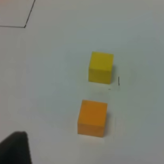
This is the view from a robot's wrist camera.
Query: Under 0.2 meters from my fingertips to the yellow cube at column 101, row 66? Reply YES or NO.
Result: NO.
Query: How far to the left or right of where the gripper is pointing is the orange cube at column 92, row 118 (m)? No need to be exact.
Result: Left by 0.01 meters.
Query: From the camera, how far is the orange cube at column 92, row 118 (m)? No need to be exact.
Result: 0.36 meters.
